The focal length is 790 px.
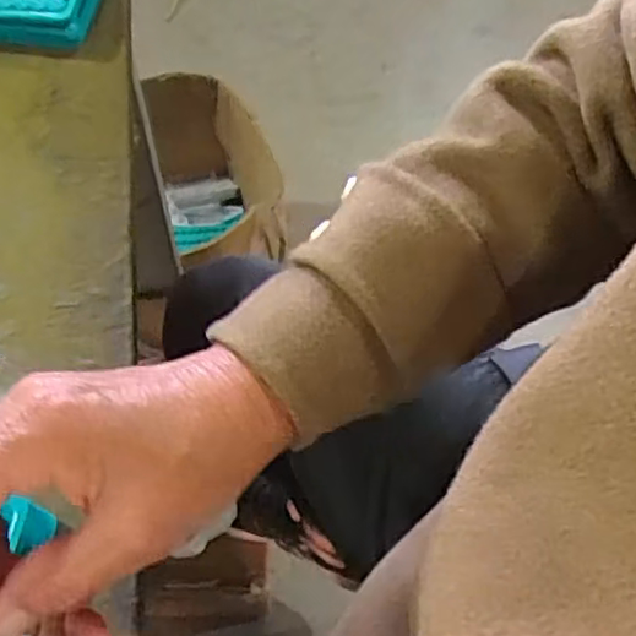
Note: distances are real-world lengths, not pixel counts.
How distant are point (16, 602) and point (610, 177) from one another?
26.0 centimetres

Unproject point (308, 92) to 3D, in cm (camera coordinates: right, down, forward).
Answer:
(-2.0, -42.3, 149.4)

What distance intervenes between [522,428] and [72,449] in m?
0.137

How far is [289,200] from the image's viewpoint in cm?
137.5

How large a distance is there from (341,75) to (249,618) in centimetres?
103.2

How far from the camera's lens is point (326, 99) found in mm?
1497

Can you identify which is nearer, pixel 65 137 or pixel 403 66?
pixel 65 137

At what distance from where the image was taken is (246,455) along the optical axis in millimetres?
265

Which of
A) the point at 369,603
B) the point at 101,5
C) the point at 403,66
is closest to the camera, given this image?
the point at 369,603

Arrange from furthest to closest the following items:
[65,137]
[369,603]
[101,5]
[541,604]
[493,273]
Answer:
[101,5], [65,137], [369,603], [493,273], [541,604]

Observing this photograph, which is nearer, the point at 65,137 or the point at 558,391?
the point at 558,391

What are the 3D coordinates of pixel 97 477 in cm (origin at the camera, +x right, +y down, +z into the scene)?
(-6.9, 5.0, 24.0)

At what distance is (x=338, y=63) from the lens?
156.6 cm

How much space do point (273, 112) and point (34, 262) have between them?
1.093 meters

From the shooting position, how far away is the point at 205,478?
25.5cm

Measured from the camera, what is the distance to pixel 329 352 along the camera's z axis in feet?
0.914

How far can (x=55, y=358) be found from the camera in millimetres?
399

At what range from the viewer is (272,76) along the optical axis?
1500mm

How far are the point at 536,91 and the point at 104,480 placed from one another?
21.9 cm

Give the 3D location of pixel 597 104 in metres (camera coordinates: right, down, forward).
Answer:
(0.103, -0.079, 0.302)

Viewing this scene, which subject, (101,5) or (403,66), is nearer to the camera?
(101,5)

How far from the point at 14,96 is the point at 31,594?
13.47 inches

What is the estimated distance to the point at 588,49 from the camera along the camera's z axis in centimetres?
30.7
